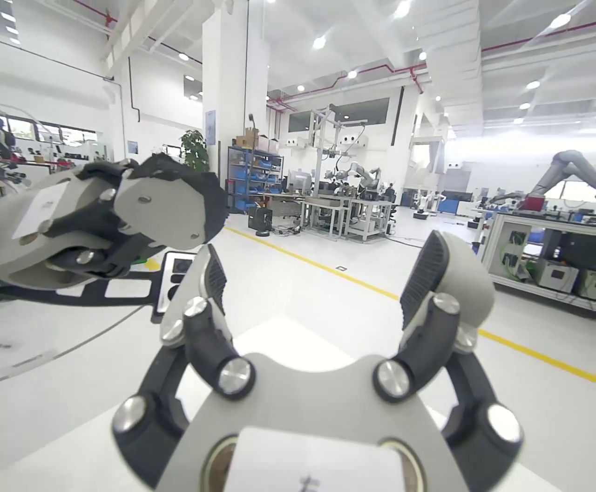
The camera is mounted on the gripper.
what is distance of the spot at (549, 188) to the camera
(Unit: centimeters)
245.0 centimeters
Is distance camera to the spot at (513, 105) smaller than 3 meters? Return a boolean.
False
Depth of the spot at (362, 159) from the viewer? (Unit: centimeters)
681.5 centimeters
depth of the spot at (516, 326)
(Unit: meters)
1.781 meters
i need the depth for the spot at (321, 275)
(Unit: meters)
2.418 meters
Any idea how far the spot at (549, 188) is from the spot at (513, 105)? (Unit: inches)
195.9 inches
